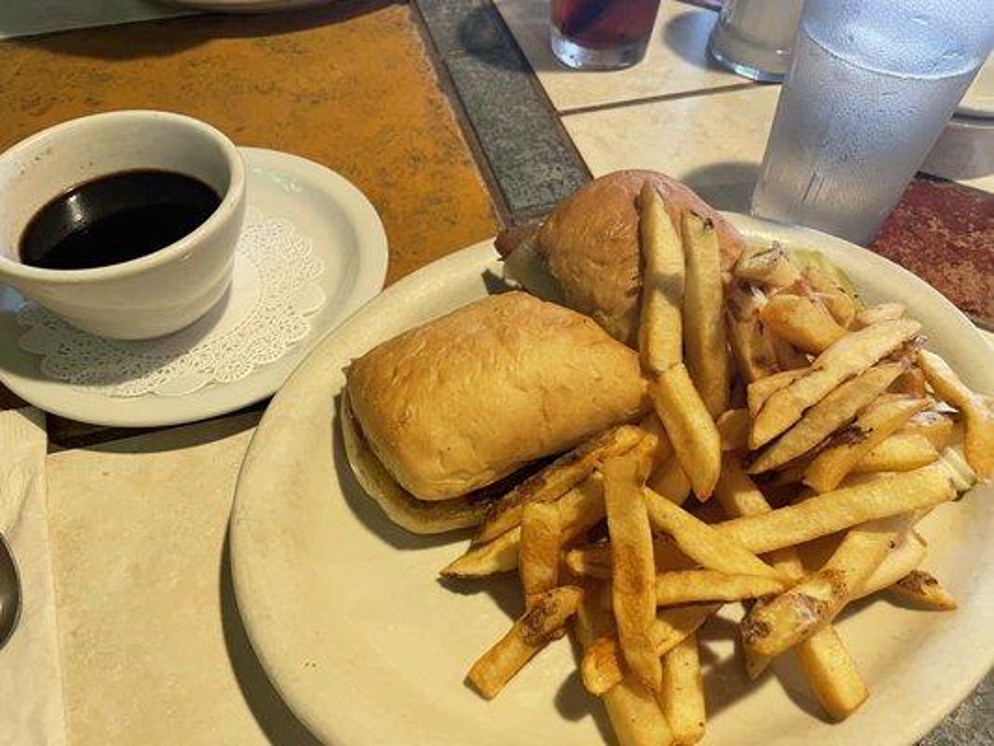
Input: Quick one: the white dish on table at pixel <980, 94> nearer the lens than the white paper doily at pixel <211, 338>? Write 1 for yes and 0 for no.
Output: 0
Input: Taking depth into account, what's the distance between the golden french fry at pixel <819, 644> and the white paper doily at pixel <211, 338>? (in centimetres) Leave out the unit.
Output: 26.2
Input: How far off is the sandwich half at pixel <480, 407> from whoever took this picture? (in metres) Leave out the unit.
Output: 0.449
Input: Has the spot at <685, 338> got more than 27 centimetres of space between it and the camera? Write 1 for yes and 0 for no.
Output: 1
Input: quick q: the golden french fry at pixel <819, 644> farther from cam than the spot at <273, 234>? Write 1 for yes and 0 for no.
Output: 0
